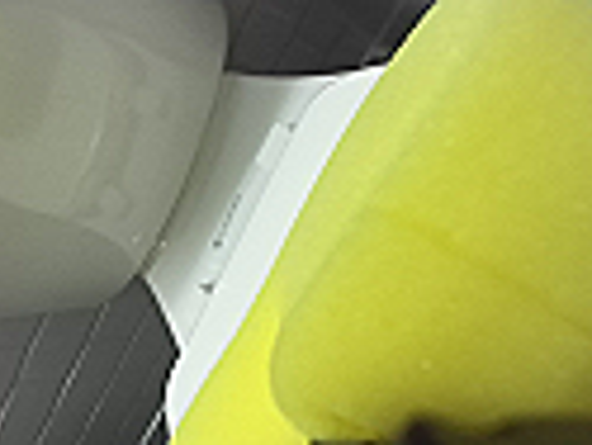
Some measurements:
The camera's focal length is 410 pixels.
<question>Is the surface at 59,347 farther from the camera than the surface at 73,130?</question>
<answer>Yes.</answer>
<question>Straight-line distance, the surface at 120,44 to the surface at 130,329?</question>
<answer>527 millimeters.</answer>
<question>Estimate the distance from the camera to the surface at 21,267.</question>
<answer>322 millimeters.</answer>
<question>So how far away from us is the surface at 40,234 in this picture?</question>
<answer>314 millimeters.</answer>
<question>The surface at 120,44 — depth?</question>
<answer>292 millimeters.</answer>
